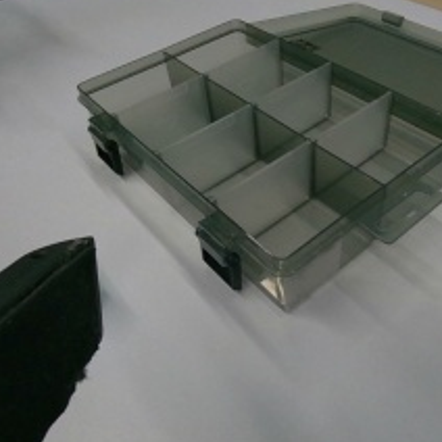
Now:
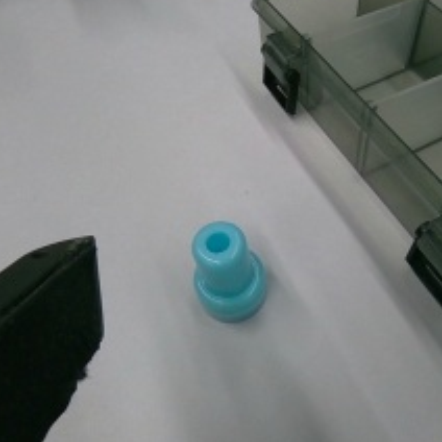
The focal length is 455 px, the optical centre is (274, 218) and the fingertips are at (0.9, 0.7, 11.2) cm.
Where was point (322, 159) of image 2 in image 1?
[146, 203]
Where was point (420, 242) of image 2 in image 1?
[200, 241]
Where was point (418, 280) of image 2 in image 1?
[213, 272]
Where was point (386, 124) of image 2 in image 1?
[166, 163]
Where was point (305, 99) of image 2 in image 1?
[130, 161]
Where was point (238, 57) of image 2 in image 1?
[80, 141]
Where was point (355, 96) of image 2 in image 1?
[146, 149]
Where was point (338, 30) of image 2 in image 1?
[139, 107]
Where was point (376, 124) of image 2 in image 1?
[160, 165]
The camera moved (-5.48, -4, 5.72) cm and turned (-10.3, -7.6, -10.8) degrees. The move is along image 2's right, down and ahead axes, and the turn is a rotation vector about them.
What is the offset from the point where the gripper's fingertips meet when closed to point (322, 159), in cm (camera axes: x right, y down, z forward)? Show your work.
Match in image 1: (146, 203)
Lens distortion: small
Without the rotation = (146, 203) rotated by (10.3, 7.6, 10.8) degrees = (219, 103)
Shift in x = 219 - 322 = -103 px
Pixels from centre = 219 - 274 = -55 px
Depth = (focal length × move right - pixels from centre × move ahead) / shift = (455 × (-5.48) - (-55) × 5.72) / (-103) = (-2493.4 - (-314.6)) / (-103) = -2178.8 / (-103) = 21.2 cm
Right of the camera = (x - centre x) × depth / focal length = (322 - 274) × 21.2 / 455 = 2.2 cm
Down from the camera = (y - centre y) × depth / focal length = (159 - 218) × 21.2 / 455 = -2.7 cm
Offset = (right, down, depth) - fingertips = (2.2, -2.7, 21.2) - (0.9, 0.7, 11.2) = (1.3, -3.4, 10.0) cm
Between the fingers? no
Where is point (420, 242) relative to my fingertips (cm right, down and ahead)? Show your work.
Match in image 1: (200, 241)
Lens distortion: small
Without the rotation = (200, 241) rotated by (10.3, 7.6, 10.8) degrees = (265, 151)
Shift in x = 265 - 420 = -155 px
Pixels from centre = 265 - 274 = -9 px
Depth = (focal length × move right - pixels from centre × move ahead) / shift = (455 × (-5.48) - (-9) × 5.72) / (-155) = (-2493.4 - (-51.48)) / (-155) = -2441.92 / (-155) = 15.8 cm
Right of the camera = (x - centre x) × depth / focal length = (420 - 274) × 15.8 / 455 = 5.1 cm
Down from the camera = (y - centre y) × depth / focal length = (242 - 218) × 15.8 / 455 = 0.8 cm
Offset = (right, down, depth) - fingertips = (5.1, 0.8, 15.8) - (0.9, 0.7, 11.2) = (4.2, 0.1, 4.6) cm
Between the fingers? no
